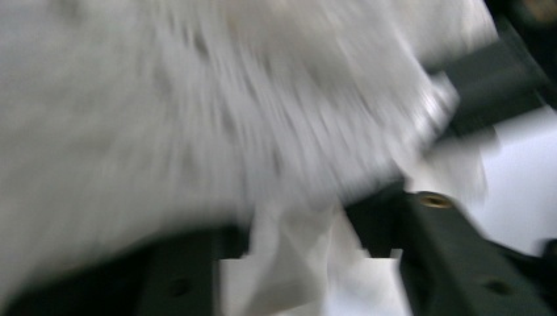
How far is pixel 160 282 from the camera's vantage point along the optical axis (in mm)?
55

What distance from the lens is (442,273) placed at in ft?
0.177

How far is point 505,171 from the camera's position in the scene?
230 millimetres

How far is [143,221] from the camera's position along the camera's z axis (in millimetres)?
73

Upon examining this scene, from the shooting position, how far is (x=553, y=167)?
24.5 centimetres

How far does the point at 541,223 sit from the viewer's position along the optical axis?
0.684ft
